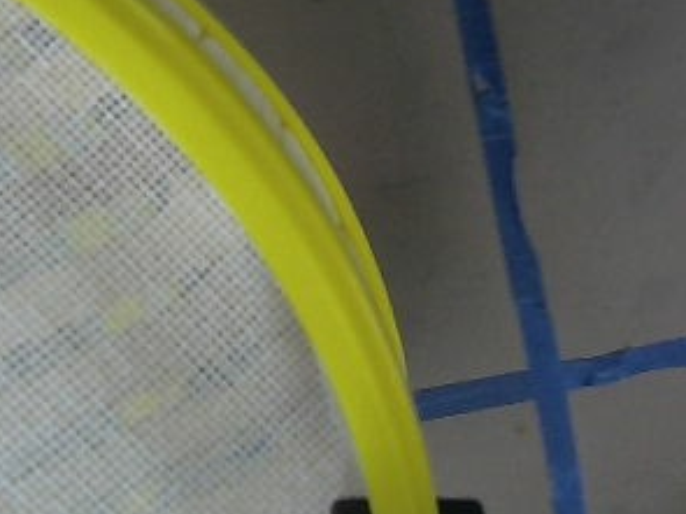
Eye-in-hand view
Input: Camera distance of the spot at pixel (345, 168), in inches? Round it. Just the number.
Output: 12
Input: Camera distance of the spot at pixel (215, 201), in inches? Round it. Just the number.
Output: 6
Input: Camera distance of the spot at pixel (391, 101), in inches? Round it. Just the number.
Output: 12
